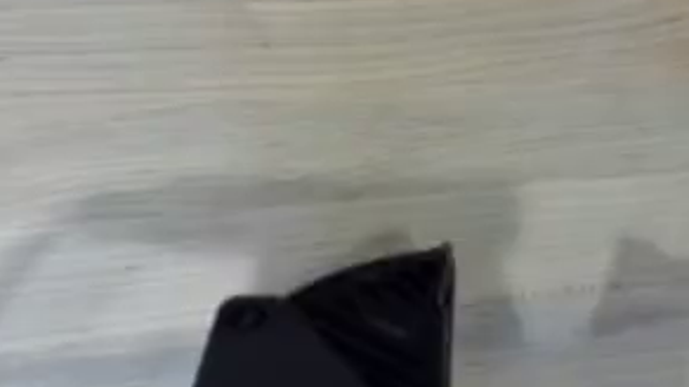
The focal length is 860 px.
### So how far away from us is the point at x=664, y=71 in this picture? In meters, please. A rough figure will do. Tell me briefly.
The distance between the lens and the point at x=664, y=71 is 0.37 m.

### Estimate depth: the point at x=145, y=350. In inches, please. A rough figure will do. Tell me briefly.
The depth of the point at x=145, y=350 is 14 in.

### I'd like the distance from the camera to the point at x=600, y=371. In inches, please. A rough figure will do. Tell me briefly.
The estimated depth of the point at x=600, y=371 from the camera is 14 in.

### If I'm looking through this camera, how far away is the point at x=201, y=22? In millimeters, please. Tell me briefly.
The camera sees the point at x=201, y=22 at a depth of 355 mm.

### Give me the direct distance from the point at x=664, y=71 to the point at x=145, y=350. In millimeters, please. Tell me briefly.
The point at x=664, y=71 and the point at x=145, y=350 are 247 mm apart.

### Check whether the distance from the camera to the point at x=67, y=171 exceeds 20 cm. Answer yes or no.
yes

